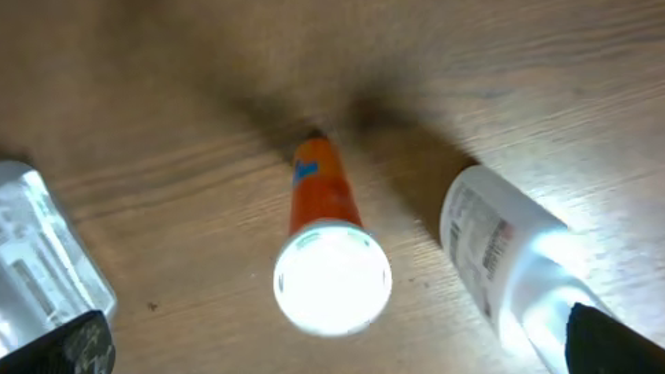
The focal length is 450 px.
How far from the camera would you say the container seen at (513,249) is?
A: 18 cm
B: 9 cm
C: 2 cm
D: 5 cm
A
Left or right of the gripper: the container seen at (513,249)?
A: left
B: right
B
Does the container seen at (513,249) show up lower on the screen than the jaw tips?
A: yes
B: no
B
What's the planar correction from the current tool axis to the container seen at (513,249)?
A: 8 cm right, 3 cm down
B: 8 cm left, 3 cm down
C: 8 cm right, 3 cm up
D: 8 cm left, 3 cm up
A
